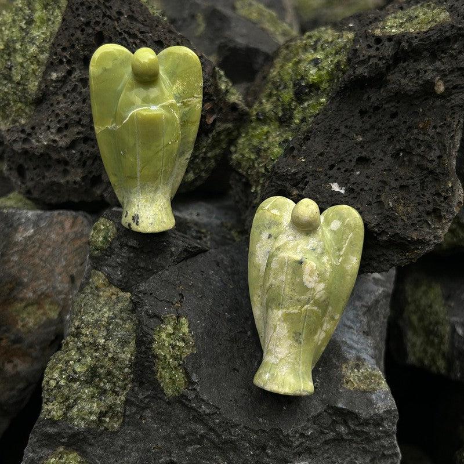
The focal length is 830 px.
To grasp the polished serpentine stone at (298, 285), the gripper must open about 0.038 m.
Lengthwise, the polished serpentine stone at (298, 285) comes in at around 0.073 m.
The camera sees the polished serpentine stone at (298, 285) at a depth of 0.306 m.
